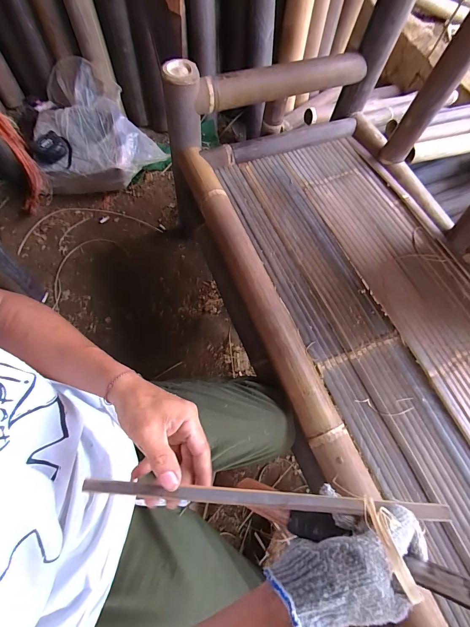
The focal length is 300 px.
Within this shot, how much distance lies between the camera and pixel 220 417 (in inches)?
19.53

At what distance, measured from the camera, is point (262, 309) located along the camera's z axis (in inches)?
21.50

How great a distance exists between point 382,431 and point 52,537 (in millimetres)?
476

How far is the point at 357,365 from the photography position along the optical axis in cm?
53.5

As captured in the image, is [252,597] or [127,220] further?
[127,220]

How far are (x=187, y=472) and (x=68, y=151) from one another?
0.960 m

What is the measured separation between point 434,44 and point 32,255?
1.702 m

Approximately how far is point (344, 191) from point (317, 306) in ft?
1.017

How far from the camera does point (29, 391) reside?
327mm

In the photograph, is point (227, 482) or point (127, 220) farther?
point (127, 220)

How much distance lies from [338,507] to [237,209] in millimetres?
547

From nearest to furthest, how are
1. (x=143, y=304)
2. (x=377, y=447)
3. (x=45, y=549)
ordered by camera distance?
(x=45, y=549), (x=377, y=447), (x=143, y=304)

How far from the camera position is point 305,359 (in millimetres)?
528

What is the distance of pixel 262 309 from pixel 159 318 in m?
0.414

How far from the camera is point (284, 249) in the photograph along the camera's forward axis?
0.618m

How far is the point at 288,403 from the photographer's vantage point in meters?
0.541

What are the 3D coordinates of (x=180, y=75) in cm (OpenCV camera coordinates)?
(-9.8, -43.2, 54.8)

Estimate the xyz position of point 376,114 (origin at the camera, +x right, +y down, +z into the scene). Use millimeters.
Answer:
(480, -677, 1028)

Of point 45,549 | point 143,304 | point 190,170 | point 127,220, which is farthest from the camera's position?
point 127,220

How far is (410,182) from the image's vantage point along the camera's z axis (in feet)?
2.317

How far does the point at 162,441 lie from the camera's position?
0.300 meters

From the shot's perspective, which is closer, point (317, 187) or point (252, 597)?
point (252, 597)

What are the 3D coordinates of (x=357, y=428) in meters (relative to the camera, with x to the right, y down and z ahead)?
(0.204, 0.191, 0.502)
